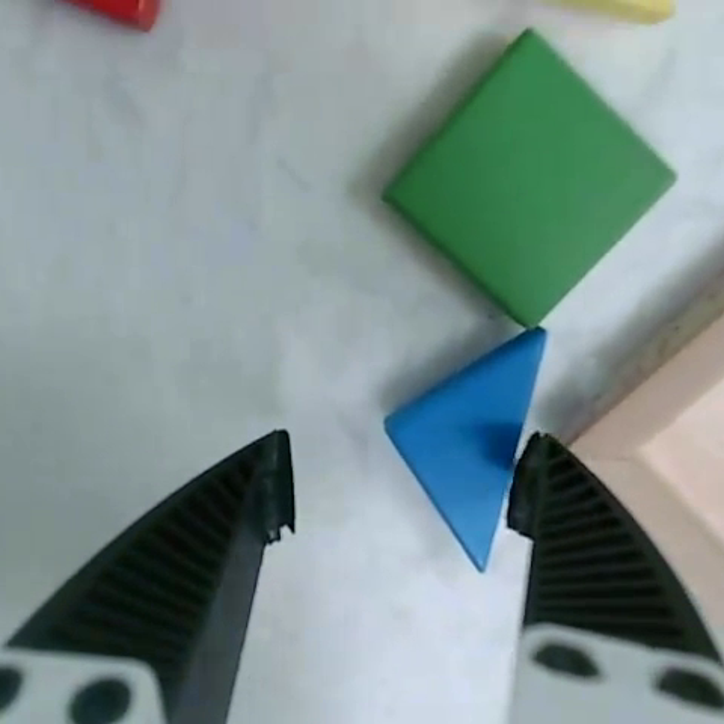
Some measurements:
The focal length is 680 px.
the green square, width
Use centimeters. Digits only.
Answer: 3.6
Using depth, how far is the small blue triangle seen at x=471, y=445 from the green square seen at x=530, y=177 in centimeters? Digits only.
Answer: 5.0
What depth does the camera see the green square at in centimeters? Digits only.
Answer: 11.8
